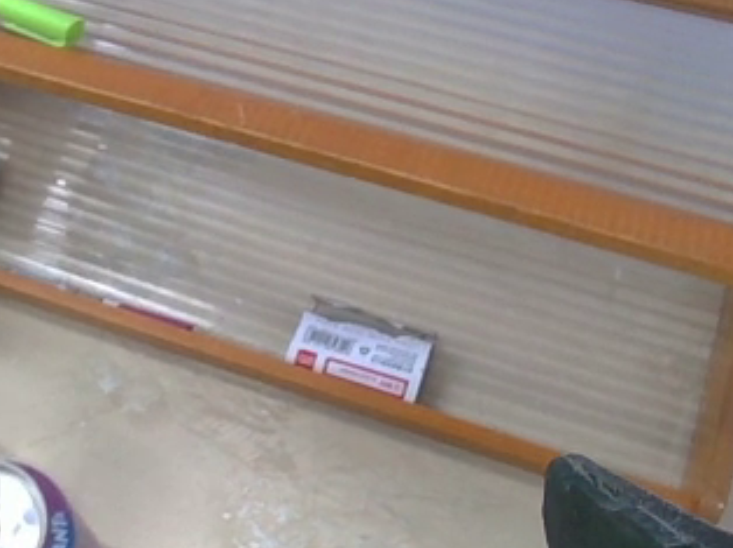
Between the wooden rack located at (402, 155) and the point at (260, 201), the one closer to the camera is the wooden rack located at (402, 155).
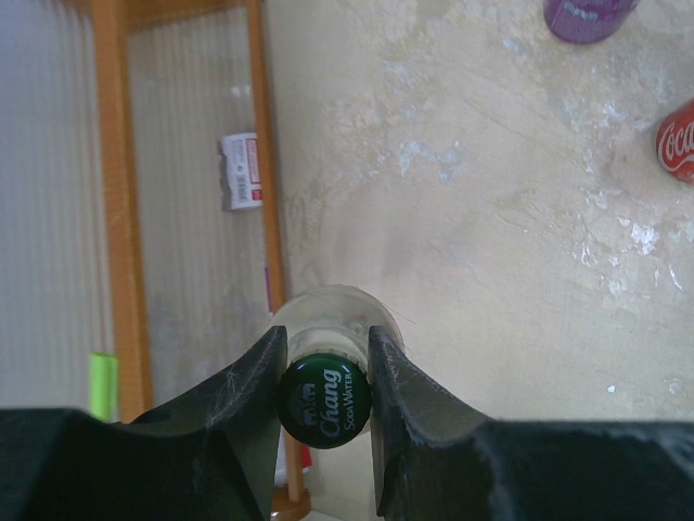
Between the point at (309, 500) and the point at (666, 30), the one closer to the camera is the point at (309, 500).
